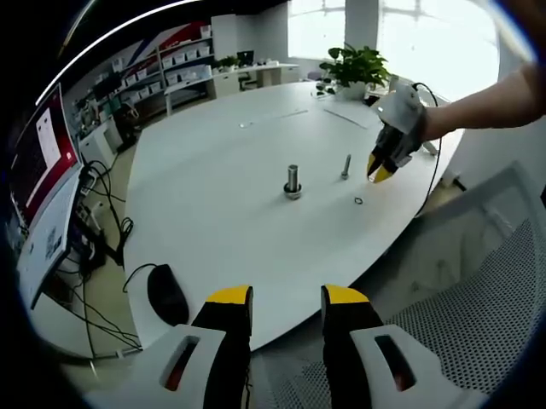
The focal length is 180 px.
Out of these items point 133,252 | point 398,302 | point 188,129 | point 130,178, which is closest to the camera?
point 398,302

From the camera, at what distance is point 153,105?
11.111 ft

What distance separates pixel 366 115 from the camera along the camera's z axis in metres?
0.690

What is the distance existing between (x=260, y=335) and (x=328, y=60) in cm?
387.1

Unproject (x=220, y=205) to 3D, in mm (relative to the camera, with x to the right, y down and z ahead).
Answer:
(-128, -3, 356)

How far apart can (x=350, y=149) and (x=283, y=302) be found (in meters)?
0.436

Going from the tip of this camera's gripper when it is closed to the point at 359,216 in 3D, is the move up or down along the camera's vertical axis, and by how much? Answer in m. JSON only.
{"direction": "up", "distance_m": 0.032}

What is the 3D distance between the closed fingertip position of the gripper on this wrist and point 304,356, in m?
0.167

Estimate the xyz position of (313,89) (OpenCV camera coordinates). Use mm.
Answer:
(200, -775, 1001)

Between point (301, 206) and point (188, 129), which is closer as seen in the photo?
point (301, 206)

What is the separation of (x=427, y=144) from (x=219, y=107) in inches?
38.07

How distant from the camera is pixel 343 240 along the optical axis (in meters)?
0.295

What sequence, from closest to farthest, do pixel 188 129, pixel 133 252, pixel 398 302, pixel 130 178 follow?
pixel 398 302 < pixel 133 252 < pixel 130 178 < pixel 188 129

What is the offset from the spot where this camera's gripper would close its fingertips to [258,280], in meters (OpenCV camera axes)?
(-0.035, 0.060, 0.131)

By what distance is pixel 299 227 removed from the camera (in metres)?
0.315

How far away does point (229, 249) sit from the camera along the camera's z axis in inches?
11.46

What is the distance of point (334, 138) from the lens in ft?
1.723

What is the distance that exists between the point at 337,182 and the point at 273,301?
0.279m

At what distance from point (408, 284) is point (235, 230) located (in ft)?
1.070

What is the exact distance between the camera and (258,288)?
248 millimetres

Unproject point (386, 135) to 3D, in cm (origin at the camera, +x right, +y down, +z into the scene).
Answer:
(19.6, -13.6, 28.5)

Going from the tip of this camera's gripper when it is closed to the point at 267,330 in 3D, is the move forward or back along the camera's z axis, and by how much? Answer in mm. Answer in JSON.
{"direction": "forward", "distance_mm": 82}

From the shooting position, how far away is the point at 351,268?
261 millimetres

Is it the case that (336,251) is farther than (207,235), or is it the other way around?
(207,235)

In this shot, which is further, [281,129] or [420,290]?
[281,129]

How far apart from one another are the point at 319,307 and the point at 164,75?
18.567ft

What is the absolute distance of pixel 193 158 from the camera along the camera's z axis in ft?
1.588
